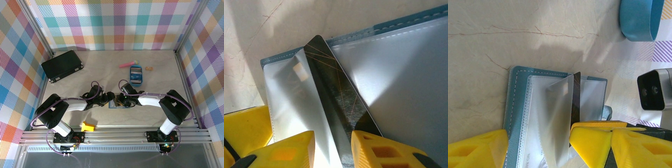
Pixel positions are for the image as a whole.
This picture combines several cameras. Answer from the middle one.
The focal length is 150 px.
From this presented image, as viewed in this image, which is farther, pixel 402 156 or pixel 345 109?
pixel 345 109

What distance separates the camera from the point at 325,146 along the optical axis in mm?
109

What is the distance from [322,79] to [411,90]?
0.153 feet

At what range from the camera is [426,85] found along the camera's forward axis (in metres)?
0.066

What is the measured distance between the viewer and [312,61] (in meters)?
0.088

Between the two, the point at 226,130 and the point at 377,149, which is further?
the point at 226,130

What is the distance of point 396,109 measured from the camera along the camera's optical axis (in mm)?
75

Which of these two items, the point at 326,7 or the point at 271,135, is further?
the point at 271,135

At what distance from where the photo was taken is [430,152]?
0.073m

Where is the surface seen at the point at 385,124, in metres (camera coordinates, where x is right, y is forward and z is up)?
(0.026, 0.080, -0.021)

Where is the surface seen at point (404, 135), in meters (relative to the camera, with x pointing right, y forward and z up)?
(0.035, 0.077, -0.026)

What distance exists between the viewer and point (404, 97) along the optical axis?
0.235 feet

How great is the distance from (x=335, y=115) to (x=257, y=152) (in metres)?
0.045

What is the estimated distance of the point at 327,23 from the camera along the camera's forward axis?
0.083 meters

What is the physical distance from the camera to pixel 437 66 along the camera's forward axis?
6.1 cm

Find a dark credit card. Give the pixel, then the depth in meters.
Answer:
[333,93], 0.087 meters

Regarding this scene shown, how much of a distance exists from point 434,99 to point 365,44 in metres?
0.039

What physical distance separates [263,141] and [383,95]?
0.390 ft
